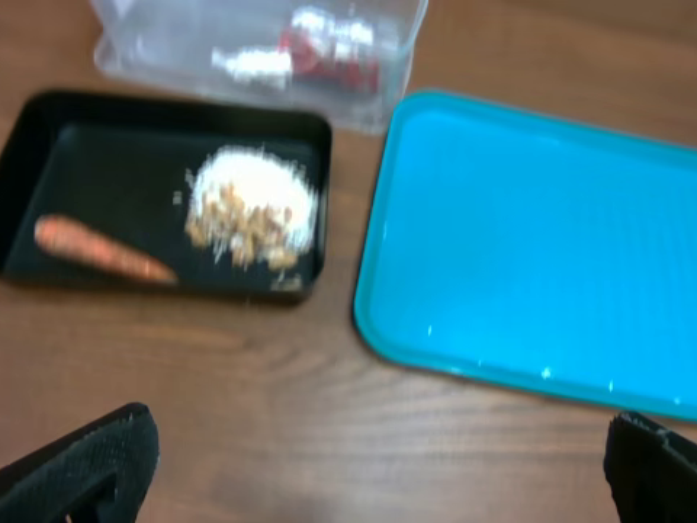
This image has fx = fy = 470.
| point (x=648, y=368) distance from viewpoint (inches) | 16 |
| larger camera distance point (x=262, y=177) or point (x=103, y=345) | point (x=262, y=177) |
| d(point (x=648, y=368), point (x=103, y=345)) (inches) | 18 |
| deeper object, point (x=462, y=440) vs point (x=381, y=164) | point (x=381, y=164) |
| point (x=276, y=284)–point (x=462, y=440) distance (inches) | 8 |
